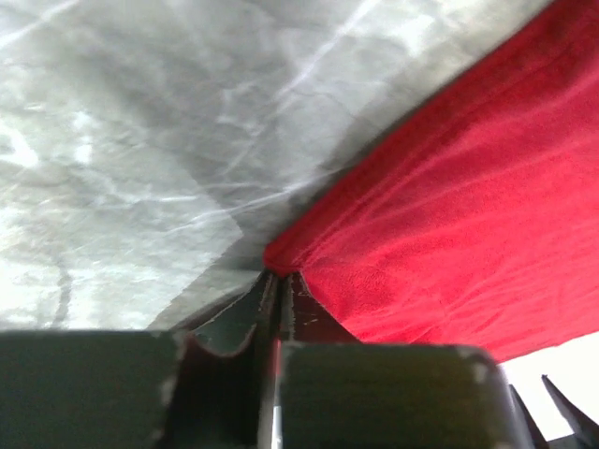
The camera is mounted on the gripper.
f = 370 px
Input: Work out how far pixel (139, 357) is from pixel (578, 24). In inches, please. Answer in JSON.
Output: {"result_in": 4}
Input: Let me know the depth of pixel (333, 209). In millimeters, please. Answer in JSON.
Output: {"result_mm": 117}
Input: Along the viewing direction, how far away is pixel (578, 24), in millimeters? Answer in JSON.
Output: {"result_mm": 80}
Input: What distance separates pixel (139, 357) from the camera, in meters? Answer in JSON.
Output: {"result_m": 0.03}
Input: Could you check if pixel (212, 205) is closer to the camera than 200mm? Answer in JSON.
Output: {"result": true}
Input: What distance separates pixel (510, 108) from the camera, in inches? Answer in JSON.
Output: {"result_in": 4}
